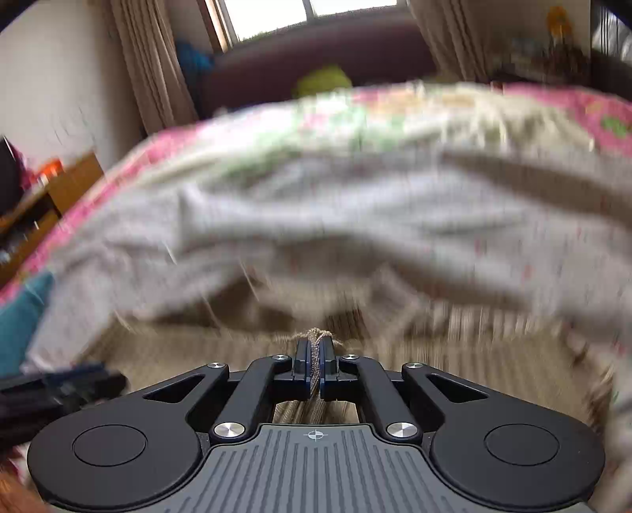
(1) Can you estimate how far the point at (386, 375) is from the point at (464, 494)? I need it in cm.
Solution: 4.9 cm.
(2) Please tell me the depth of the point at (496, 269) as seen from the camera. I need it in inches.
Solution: 7.5 in.
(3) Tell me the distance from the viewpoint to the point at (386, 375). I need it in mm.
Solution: 84 mm.
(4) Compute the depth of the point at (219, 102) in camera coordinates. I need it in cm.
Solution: 177.8 cm.
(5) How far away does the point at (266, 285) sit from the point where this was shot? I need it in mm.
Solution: 224 mm.
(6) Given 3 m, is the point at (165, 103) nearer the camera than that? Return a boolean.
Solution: True
